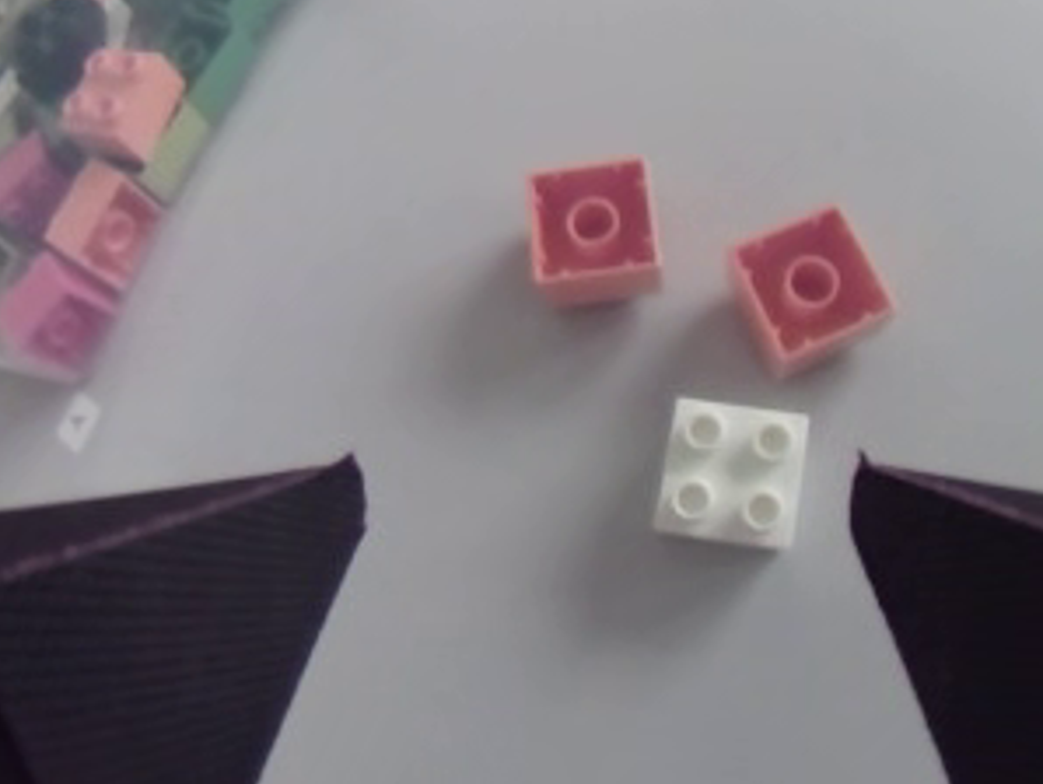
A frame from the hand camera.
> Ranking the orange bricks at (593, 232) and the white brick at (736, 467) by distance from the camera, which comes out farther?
orange bricks
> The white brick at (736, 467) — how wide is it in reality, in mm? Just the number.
31
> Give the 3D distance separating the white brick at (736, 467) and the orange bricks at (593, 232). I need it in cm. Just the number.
7.1
